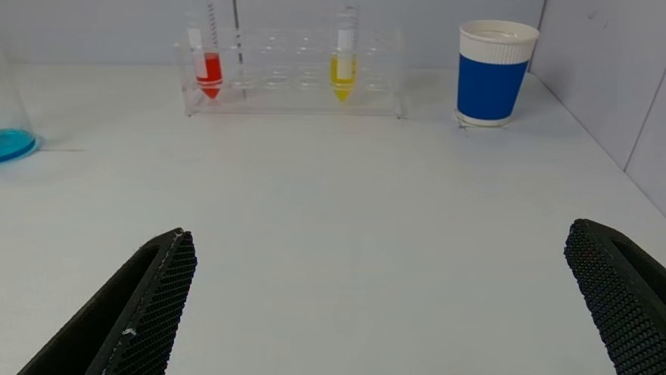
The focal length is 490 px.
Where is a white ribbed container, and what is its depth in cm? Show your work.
Position in the image: (495, 40)
Edges: (495, 126), (500, 20)
Size in the image = sqrt((500 - 495)^2 + (126 - 20)^2) = 106 px
Actual size ≈ 10.8 cm
Depth = focal length * actual size / size in the image = 490 * 10.8 / 106 = 49.9 cm
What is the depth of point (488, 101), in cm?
50.0
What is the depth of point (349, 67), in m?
0.511
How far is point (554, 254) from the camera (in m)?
0.350
